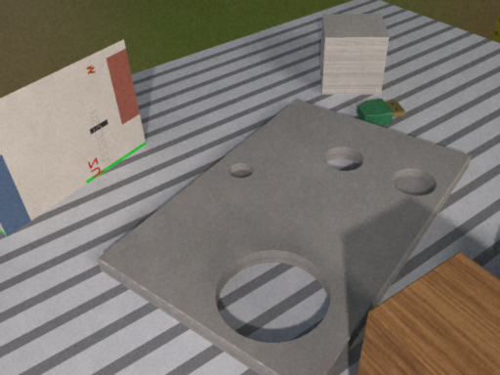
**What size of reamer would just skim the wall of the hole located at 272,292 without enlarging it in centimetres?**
4.7 centimetres

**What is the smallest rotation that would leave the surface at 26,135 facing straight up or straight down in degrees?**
90°

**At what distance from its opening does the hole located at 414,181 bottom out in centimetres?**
0.5 centimetres

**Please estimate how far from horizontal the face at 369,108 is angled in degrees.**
8°

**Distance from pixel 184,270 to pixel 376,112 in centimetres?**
16.0 centimetres

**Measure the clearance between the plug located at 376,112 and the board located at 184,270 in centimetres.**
0.7 centimetres

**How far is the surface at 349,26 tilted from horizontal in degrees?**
0°

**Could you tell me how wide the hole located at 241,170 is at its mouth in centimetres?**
1.3 centimetres

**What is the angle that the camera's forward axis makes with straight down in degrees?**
50°

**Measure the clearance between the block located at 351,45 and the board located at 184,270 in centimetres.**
2.6 centimetres

